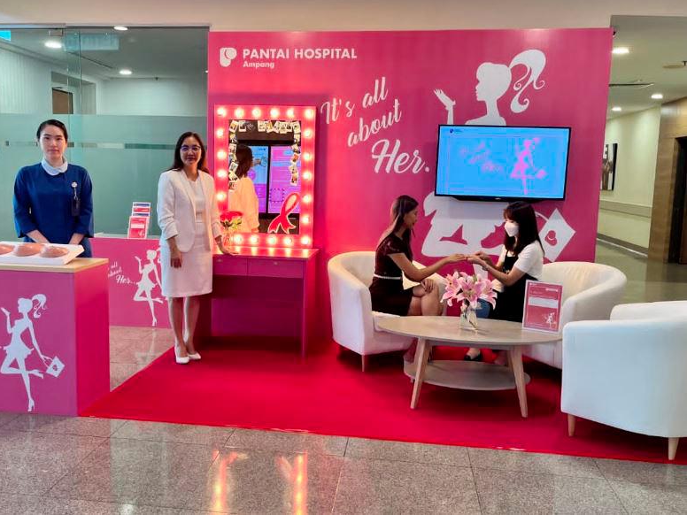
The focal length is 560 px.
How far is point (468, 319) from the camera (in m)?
3.283
